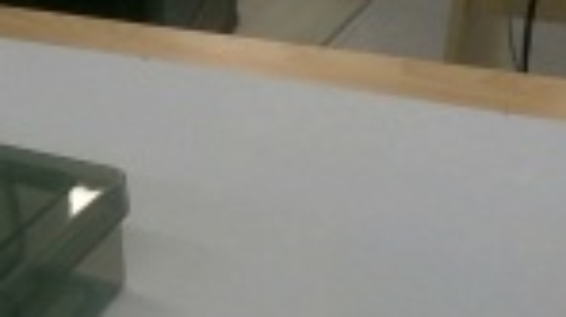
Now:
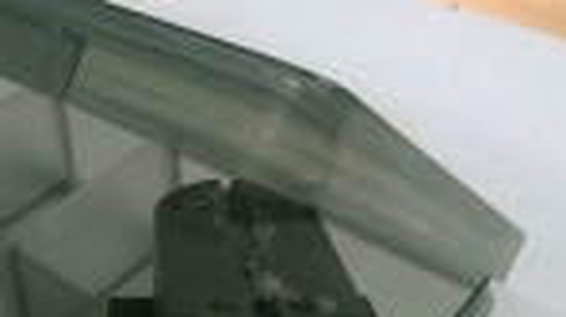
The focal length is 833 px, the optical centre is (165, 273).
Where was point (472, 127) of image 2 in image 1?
[154, 132]
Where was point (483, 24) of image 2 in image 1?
[167, 66]
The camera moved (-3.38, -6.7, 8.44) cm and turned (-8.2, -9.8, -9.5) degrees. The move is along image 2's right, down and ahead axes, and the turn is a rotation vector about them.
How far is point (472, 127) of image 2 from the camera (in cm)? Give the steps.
In image 1: (154, 132)
Lens distortion: small
With the camera's turn undone = (154, 132) rotated by (8.2, 9.8, 9.5) degrees = (334, 15)
Parallax in x = 334 − 472 = -138 px
Pixels from centre = 334 − 165 = 169 px
Depth = (focal length × move right − pixels from centre × move ahead) / parallax = (833 × (-3.38) − 169 × 8.44) / (-138) = (-2815.54 − 1426.36) / (-138) = -4241.9 / (-138) = 30.7 cm
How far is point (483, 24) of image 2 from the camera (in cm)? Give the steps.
In image 1: (167, 66)
Lens distortion: small
With the camera's turn undone = (167, 66) rotated by (8.2, 9.8, 9.5) degrees = (361, -56)
Parallax in x = 361 − 483 = -122 px
Pixels from centre = 361 − 165 = 196 px
Depth = (focal length × move right − pixels from centre × move ahead) / parallax = (833 × (-3.38) − 196 × 8.44) / (-122) = (-2815.54 − 1654.24) / (-122) = -4469.78 / (-122) = 36.6 cm
